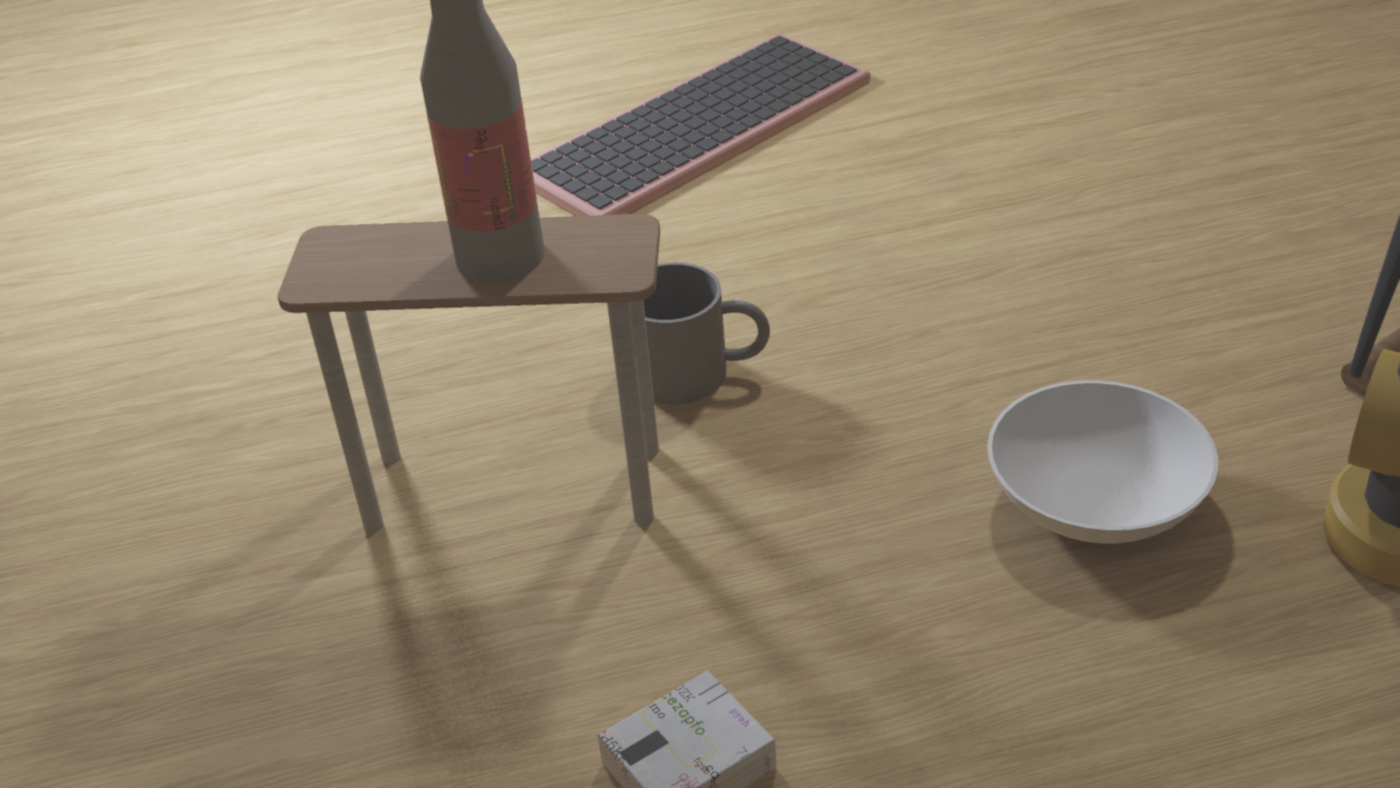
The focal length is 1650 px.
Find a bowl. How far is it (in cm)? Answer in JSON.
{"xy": [1102, 460], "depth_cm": 121.2}
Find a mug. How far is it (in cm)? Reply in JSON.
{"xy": [693, 339], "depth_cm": 126.4}
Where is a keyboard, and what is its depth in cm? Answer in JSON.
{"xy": [692, 127], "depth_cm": 159.6}
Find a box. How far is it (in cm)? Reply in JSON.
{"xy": [689, 741], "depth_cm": 100.7}
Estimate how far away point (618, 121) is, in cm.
161.8
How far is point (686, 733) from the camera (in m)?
1.012
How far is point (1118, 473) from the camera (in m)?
1.201
